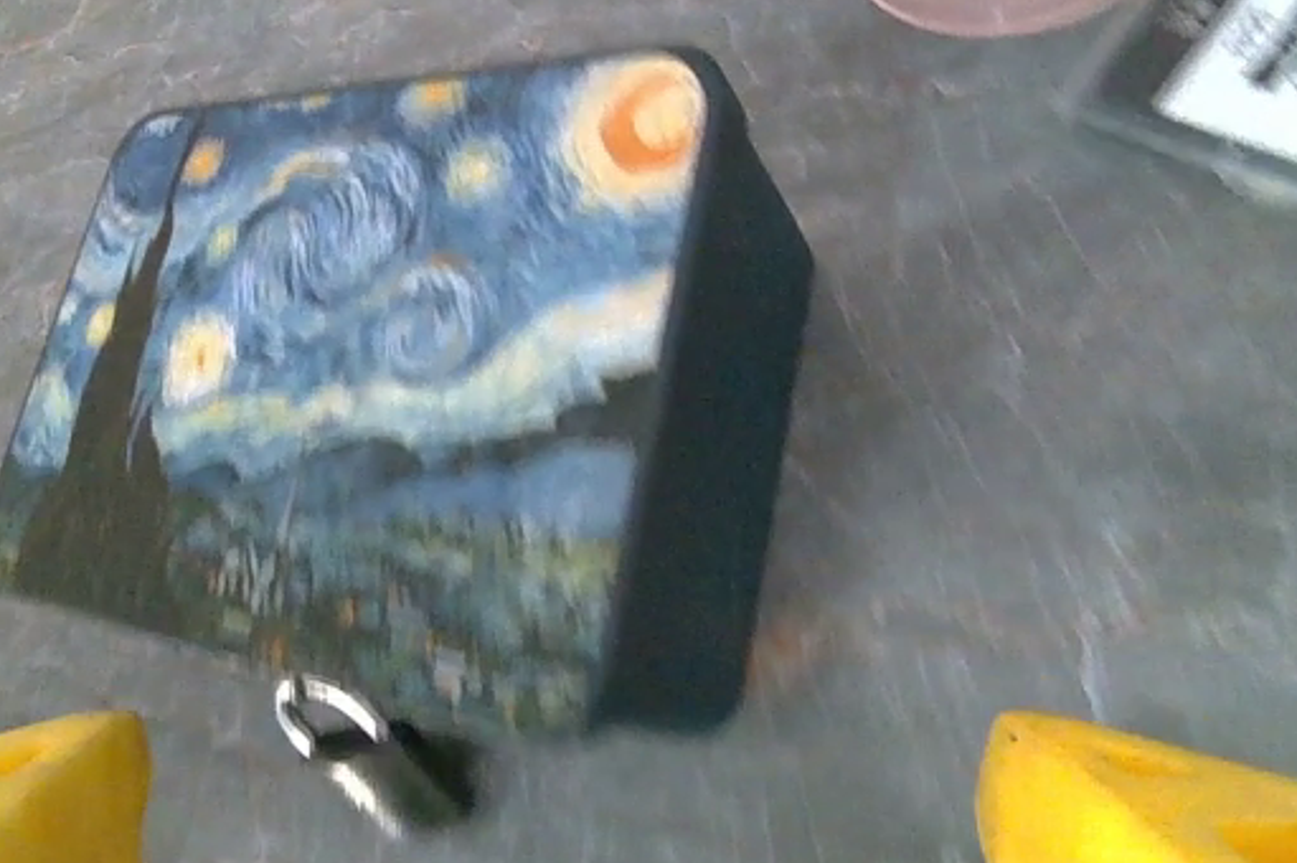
Would you mind estimating how wide the blue starry-night tin is?
Options: 9.9 cm | 18.2 cm | 5.4 cm | 33.6 cm

18.2 cm

Depth reading at the white-and-black card?
Options: 75.7 cm | 38.8 cm | 19.9 cm

19.9 cm

Estimate how far the blue starry-night tin at pixel column 404, row 399 lies from the padlock at pixel column 379, row 757 in the physical scene.
Options: 21.7 cm | 8.6 cm | 13.7 cm | 5.4 cm

8.6 cm

